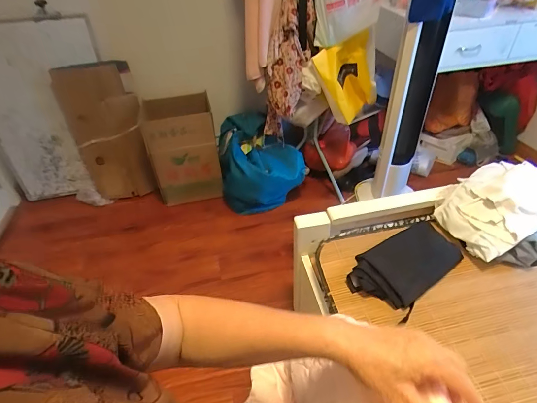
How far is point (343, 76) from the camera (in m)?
1.311
